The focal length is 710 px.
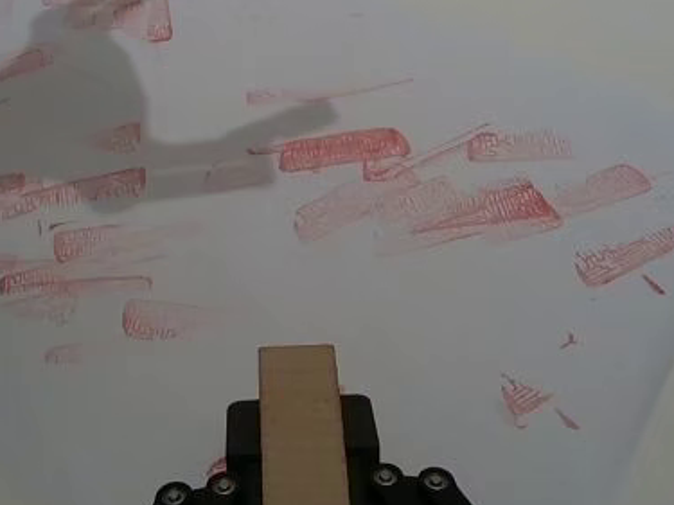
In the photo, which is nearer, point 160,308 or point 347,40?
point 160,308

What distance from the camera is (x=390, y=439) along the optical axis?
18.8cm

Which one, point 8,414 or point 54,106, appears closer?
point 8,414

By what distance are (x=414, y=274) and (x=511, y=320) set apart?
0.030 m

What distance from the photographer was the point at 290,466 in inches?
5.59

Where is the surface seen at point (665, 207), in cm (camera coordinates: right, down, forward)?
(10.0, -1.4, 22.3)

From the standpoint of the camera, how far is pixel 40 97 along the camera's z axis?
24.5cm

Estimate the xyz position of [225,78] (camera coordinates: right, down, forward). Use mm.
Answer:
(-40, -62, 246)

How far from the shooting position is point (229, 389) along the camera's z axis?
0.194 metres

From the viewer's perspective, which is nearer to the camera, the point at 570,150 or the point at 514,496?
the point at 514,496

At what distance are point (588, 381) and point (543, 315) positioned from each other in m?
0.022

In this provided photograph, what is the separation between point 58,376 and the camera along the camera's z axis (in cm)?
19.9

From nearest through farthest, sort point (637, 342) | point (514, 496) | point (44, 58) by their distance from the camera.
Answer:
point (514, 496)
point (637, 342)
point (44, 58)

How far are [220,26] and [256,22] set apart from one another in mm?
13

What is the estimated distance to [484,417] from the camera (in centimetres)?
19.2

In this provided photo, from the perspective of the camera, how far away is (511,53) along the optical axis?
0.815ft

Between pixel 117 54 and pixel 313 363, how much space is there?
155 millimetres

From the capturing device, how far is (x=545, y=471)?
0.185 meters

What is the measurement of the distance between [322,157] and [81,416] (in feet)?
0.355

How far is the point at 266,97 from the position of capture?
0.242 m

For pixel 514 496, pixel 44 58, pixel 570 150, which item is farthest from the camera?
pixel 44 58

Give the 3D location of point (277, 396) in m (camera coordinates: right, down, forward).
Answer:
(-0.013, 0.031, 0.152)

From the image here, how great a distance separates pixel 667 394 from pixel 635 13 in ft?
0.451
